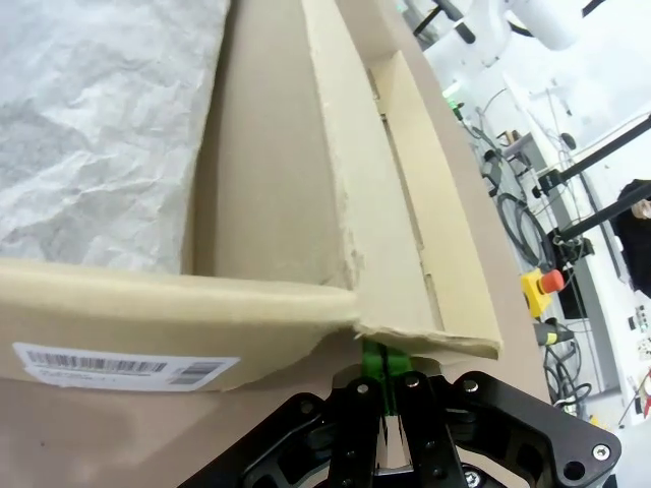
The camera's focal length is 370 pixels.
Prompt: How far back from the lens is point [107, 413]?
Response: 124 millimetres.

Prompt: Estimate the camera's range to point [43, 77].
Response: 82 millimetres.

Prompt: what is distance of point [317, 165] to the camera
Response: 93 millimetres.

